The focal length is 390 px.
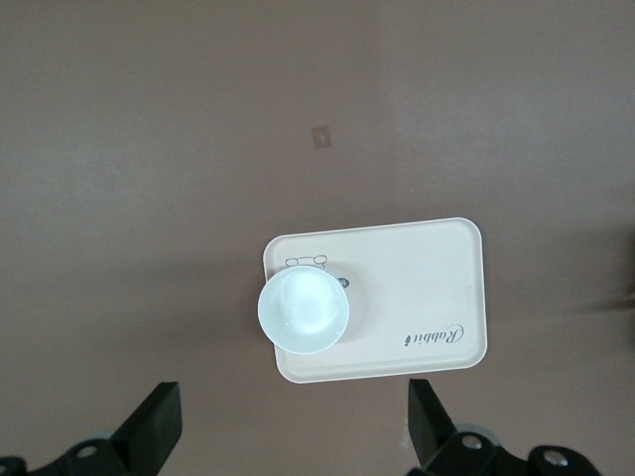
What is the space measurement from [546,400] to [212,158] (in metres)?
0.598

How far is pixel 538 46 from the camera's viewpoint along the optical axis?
503 millimetres

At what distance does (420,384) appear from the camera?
0.462ft

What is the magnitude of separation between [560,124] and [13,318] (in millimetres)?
830

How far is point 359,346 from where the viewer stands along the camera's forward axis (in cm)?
55.9

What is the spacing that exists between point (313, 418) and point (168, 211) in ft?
1.220

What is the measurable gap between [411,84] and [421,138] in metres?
0.072

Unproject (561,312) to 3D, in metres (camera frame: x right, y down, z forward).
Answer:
(0.346, 0.101, 0.548)

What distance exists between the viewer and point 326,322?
53.5 centimetres

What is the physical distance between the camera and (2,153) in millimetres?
539

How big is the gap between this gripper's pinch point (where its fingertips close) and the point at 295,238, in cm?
38.4

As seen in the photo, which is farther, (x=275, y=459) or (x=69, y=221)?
(x=275, y=459)

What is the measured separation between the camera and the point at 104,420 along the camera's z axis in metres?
0.584

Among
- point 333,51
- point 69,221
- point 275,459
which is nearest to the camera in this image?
point 333,51

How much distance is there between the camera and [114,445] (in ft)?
0.362

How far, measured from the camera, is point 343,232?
539 mm

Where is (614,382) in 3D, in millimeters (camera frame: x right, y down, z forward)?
(431, 205, 559)

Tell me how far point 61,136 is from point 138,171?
0.388 feet

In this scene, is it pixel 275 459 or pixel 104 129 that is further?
pixel 275 459

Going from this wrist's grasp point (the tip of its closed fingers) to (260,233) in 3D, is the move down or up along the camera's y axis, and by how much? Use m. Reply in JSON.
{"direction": "up", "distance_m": 0.075}

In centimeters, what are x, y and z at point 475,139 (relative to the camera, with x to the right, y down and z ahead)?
(21.1, -14.0, 52.1)

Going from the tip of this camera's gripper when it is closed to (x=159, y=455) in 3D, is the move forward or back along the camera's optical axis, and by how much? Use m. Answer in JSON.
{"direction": "back", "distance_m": 0.034}

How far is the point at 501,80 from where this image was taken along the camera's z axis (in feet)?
1.673

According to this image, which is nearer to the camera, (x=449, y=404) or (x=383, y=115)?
(x=383, y=115)

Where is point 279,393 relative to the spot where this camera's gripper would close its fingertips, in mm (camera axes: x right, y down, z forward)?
(-51, 163, 408)

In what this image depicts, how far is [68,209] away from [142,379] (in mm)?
271

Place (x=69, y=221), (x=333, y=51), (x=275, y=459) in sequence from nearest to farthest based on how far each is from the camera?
(x=333, y=51) < (x=69, y=221) < (x=275, y=459)
